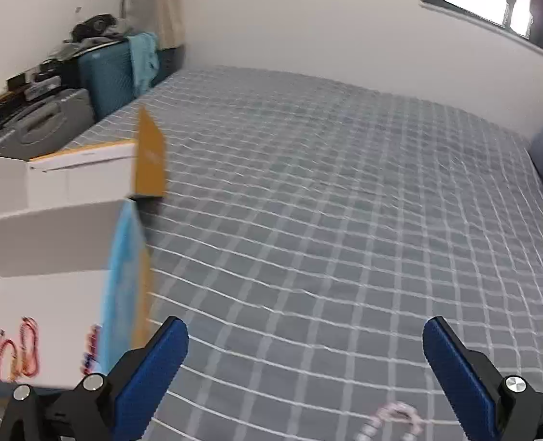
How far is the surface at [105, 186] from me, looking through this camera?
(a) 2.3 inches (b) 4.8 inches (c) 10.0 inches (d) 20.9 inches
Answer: d
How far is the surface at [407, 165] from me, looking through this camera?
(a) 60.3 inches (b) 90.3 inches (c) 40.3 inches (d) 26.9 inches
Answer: d
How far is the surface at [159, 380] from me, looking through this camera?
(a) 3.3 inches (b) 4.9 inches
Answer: a
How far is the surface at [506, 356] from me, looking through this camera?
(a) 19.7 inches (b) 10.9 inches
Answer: b
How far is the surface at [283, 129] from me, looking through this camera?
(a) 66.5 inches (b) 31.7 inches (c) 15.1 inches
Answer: b
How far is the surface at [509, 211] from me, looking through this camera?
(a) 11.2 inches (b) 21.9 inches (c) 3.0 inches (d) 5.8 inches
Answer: b
